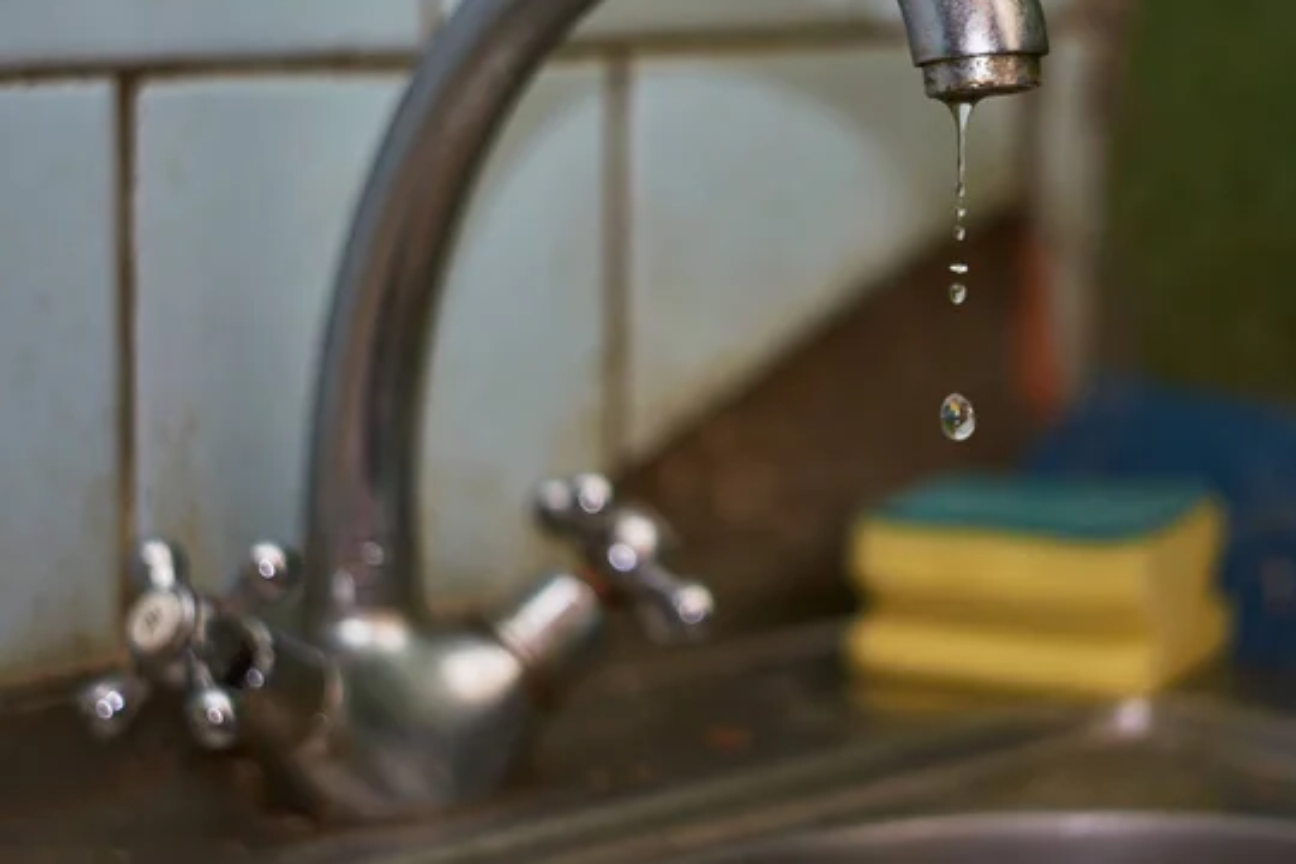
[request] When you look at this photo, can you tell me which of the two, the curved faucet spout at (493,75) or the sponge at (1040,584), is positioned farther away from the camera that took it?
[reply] the sponge
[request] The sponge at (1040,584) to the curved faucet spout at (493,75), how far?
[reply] roughly 0.219 meters
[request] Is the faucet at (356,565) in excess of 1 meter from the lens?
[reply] no
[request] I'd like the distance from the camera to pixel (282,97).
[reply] roughly 0.819 meters
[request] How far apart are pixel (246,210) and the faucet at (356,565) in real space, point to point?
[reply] roughly 0.095 meters
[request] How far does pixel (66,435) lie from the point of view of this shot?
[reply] roughly 0.784 meters
